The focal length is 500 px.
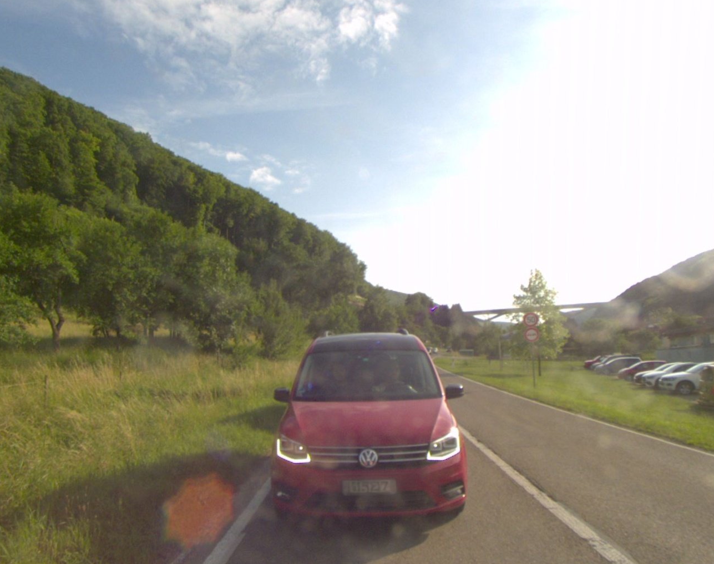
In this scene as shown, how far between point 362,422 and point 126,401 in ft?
37.0

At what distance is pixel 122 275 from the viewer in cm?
2360

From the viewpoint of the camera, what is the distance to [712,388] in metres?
19.4

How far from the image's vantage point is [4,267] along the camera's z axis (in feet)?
60.9

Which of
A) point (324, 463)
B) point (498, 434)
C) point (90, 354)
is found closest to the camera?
point (324, 463)

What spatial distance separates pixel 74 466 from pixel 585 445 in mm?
7835

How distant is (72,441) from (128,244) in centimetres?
1838

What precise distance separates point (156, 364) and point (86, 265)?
5.49m

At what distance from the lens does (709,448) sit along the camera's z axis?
309 inches

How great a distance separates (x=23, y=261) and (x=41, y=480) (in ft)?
56.1

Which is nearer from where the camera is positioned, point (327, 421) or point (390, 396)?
point (327, 421)

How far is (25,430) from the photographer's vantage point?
30.3 feet

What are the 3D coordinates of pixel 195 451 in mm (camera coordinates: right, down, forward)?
(-2538, 2653, 7568)

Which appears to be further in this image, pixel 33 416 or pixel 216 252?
pixel 216 252

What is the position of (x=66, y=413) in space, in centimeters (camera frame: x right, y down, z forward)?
(-658, 299, 1108)

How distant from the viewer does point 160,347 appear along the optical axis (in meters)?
28.8

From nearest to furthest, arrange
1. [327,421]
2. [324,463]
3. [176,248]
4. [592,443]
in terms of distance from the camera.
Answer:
[324,463] < [327,421] < [592,443] < [176,248]

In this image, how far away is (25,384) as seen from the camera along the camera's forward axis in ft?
49.8

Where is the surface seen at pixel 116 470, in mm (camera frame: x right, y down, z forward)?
(-3439, 2687, 6862)

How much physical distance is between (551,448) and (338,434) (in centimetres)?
533

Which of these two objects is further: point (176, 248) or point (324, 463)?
point (176, 248)

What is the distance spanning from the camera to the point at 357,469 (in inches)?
148

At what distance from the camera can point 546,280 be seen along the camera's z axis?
123 feet
